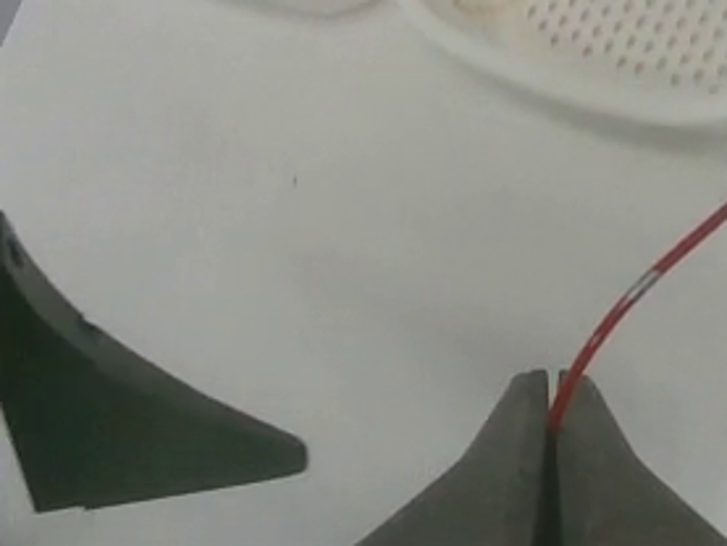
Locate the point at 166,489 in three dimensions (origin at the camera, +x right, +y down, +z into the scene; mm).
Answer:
(-56, 63, 311)

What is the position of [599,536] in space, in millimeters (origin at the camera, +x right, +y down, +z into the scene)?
(20, 22, 84)

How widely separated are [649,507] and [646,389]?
0.406m

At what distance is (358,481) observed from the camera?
55.1cm

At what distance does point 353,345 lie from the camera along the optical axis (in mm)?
573

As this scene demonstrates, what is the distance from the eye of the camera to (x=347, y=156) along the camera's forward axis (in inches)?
23.93

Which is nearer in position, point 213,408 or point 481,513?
point 481,513

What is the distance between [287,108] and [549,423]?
53.7 centimetres

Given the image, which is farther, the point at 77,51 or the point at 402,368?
the point at 77,51

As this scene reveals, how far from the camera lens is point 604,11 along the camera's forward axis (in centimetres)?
53.9

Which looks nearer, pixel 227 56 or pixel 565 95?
pixel 565 95

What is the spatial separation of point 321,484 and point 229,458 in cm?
25.9

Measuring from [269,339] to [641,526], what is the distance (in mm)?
524

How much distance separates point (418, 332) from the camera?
554 millimetres

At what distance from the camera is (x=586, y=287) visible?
509mm

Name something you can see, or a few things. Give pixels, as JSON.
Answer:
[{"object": "thin red cable", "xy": [717, 221]}]

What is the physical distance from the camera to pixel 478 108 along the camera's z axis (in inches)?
22.38

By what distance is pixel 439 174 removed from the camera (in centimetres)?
57.2
